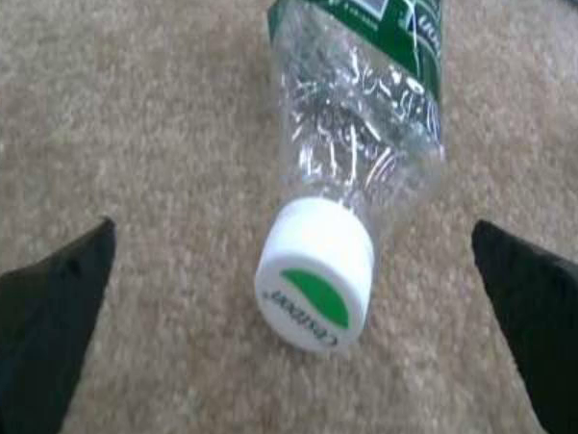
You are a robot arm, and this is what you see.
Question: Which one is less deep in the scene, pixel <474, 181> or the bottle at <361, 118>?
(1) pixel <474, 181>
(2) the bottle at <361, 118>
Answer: (2)

